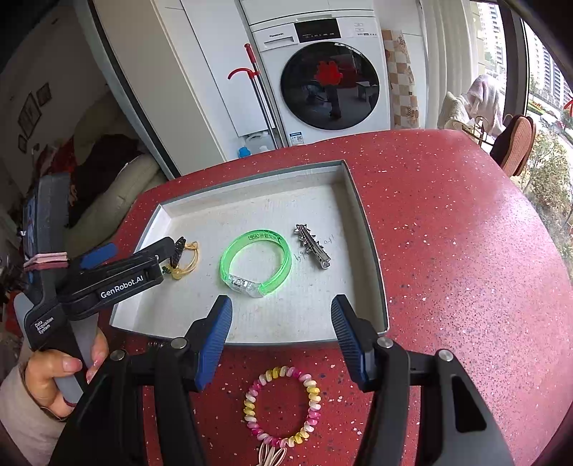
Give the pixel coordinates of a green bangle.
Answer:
(256, 265)

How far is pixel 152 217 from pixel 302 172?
9.31 inches

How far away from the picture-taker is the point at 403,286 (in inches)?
7.00

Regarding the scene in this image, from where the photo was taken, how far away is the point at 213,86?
0.868m

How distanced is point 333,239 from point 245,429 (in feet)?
0.666

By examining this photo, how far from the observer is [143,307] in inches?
9.46

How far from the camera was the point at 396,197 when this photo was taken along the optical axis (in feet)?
0.798

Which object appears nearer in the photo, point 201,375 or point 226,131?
point 201,375

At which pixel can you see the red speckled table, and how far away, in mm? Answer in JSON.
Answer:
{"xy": [466, 269], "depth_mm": 162}

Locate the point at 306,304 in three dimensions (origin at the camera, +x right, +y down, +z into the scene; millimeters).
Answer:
(23, 53, 191)

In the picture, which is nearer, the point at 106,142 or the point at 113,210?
the point at 113,210

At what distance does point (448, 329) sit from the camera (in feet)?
0.455

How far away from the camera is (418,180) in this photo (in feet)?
0.822

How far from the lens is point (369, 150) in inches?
12.45

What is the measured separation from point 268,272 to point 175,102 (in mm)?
881

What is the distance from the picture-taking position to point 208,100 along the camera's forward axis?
809mm

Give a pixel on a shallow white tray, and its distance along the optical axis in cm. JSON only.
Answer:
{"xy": [372, 251], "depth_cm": 17.4}

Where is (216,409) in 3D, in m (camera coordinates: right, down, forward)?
(-0.058, 0.148, 0.151)

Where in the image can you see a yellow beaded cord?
(192, 261)

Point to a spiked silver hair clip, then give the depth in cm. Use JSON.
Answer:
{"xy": [312, 245], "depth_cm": 22.0}

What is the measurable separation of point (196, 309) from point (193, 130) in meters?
0.869
